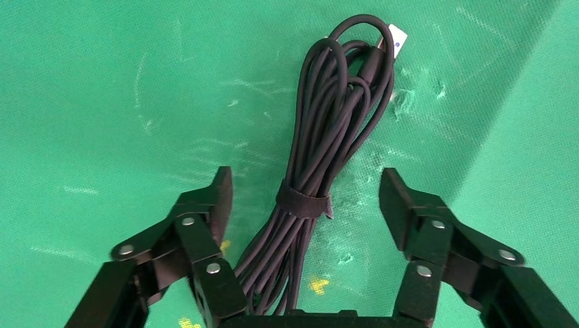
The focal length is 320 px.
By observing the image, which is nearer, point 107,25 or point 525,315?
point 525,315

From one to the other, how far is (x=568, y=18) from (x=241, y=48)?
16.7 centimetres

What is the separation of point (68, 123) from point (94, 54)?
0.039 meters

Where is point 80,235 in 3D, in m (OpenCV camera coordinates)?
(-0.116, 0.040, 0.174)

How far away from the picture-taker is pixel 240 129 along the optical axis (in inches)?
6.52

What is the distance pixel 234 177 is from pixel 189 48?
0.070 m

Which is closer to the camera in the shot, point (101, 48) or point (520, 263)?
point (520, 263)

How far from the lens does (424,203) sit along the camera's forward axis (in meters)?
0.129

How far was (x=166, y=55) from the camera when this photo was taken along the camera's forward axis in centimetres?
15.9

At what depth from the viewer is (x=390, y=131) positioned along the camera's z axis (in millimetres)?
167

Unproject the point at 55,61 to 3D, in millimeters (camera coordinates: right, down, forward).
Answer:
(-119, -52, 159)

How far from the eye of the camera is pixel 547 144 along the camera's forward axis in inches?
6.68

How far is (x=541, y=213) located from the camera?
0.578 ft

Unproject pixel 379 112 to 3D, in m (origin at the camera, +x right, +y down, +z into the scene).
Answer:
(0.045, -0.026, 0.156)

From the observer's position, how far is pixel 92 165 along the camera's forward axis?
16.7cm

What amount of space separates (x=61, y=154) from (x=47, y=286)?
0.078 m

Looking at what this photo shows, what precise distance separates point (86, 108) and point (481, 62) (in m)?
0.207

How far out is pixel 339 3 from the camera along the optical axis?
157 mm

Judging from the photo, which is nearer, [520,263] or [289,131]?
[520,263]

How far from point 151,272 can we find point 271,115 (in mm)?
94

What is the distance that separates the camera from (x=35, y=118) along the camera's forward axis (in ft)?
0.535
